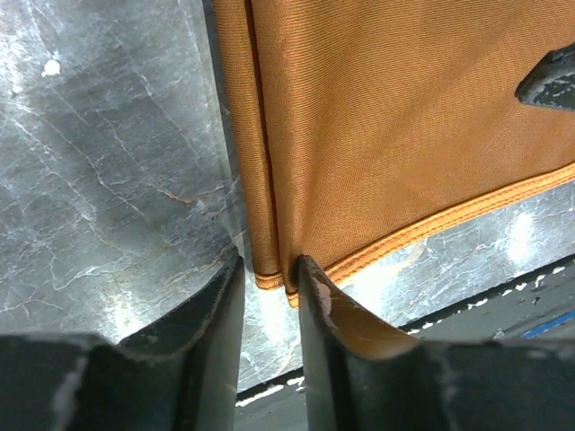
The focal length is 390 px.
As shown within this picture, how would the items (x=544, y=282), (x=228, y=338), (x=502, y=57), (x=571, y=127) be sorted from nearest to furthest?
(x=228, y=338)
(x=502, y=57)
(x=571, y=127)
(x=544, y=282)

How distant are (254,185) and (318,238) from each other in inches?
1.57

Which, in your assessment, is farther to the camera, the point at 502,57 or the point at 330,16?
the point at 502,57

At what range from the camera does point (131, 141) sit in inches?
4.46

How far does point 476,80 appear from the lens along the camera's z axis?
15.4cm

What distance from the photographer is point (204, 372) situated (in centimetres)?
6.4

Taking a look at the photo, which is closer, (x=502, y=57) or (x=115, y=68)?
(x=115, y=68)

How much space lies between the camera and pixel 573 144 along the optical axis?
197 millimetres

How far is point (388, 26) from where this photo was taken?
0.416 feet

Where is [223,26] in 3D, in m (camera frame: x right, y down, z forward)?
(-0.018, -0.052, 0.106)

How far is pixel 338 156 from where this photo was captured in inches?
5.59

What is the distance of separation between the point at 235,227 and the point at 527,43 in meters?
0.135

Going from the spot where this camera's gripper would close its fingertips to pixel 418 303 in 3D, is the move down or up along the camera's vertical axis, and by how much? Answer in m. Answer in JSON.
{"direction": "down", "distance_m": 0.029}

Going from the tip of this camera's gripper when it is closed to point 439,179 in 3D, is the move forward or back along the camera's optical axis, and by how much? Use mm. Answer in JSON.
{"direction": "forward", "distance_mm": 24}

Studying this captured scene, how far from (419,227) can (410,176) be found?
30 millimetres

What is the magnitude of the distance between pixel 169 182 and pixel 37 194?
3.8 cm

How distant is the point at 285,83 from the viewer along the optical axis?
4.57 inches

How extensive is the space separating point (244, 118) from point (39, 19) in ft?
0.189

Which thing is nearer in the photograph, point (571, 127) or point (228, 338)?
point (228, 338)

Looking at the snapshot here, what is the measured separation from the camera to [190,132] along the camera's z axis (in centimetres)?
11.9

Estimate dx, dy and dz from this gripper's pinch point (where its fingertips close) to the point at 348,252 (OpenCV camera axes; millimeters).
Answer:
(33, -3, 22)

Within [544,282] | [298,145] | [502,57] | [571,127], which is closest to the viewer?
[298,145]

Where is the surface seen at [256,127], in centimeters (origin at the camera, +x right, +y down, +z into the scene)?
(-1.0, -2.8, 12.2)

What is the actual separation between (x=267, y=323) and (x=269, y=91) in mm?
105

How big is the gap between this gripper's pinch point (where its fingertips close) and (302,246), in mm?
15

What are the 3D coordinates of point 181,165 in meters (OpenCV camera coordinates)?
(-0.034, -0.016, 0.123)

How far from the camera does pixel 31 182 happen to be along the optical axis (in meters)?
0.108
